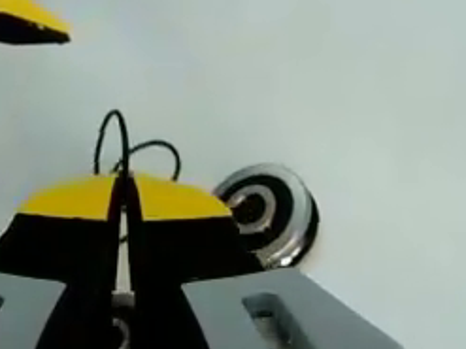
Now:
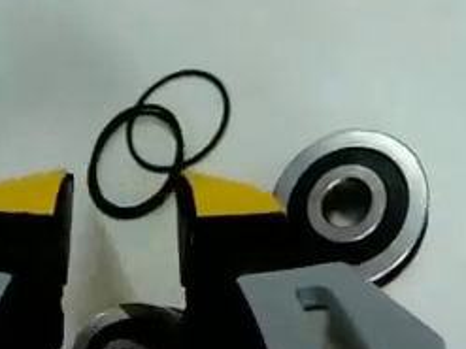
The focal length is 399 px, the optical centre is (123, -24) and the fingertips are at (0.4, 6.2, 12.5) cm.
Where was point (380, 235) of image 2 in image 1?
[273, 229]
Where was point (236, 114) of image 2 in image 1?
[184, 166]
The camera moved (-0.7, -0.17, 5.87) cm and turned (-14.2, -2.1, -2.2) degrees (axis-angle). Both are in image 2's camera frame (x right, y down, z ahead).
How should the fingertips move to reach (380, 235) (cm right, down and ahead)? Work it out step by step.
In image 1: (273, 229)
Lens distortion: too large to triangulate
Depth ≈ 6.1 cm
Right of the camera ≈ 5.8 cm
Down from the camera ≈ 5.8 cm
Offset = (right, down, depth) - fingertips = (5.8, 5.8, 6.1) - (0.4, 6.2, 12.5) = (5.4, -0.4, -6.4) cm
Between the fingers? no
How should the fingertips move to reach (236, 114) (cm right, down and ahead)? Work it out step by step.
In image 1: (184, 166)
Lens distortion: too large to triangulate
Depth ≈ 13.2 cm
Right of the camera ≈ 4.0 cm
Down from the camera ≈ 4.9 cm
Offset = (right, down, depth) - fingertips = (4.0, 4.9, 13.2) - (0.4, 6.2, 12.5) = (3.6, -1.3, 0.7) cm
Between the fingers? maybe
